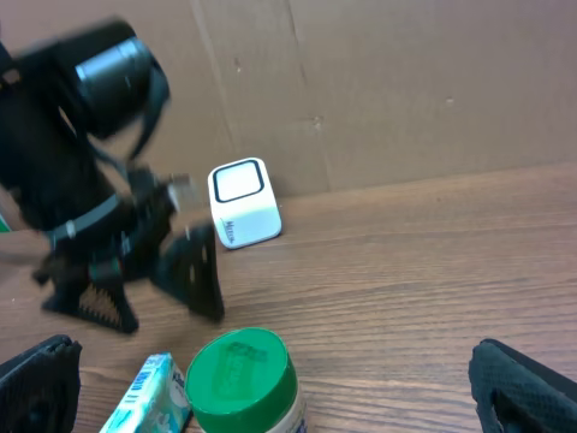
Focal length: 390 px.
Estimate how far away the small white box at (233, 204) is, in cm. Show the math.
Actual size ≈ 8.8 cm
Endpoints: (212, 211), (273, 194)
Apparent size = √((273 − 212)² + (211 − 194)²) = 63 px
Distance = focal length × actual size ÷ apparent size = 390 × 8.8 ÷ 63 = 54.5 cm
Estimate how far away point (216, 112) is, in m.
0.644
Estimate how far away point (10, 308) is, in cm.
56.6
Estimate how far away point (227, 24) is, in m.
0.571
